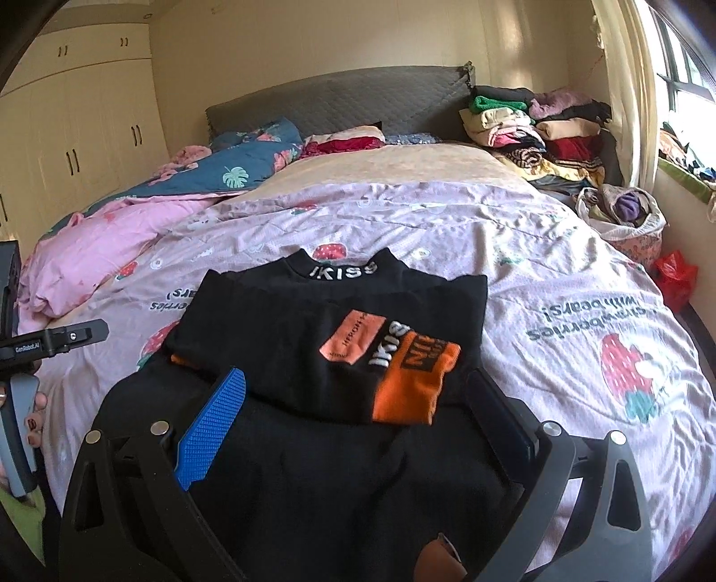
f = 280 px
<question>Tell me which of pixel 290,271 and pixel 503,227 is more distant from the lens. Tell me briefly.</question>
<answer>Pixel 503,227 lies farther out.</answer>
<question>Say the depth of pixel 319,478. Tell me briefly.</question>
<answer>That's 15.7 cm.</answer>
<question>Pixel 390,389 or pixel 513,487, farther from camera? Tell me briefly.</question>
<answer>Pixel 390,389 is deeper.</answer>
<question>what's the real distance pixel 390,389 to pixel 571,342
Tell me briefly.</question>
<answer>Roughly 20.7 cm in a straight line.</answer>
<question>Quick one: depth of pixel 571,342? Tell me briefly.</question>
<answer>Maybe 22.6 cm.</answer>
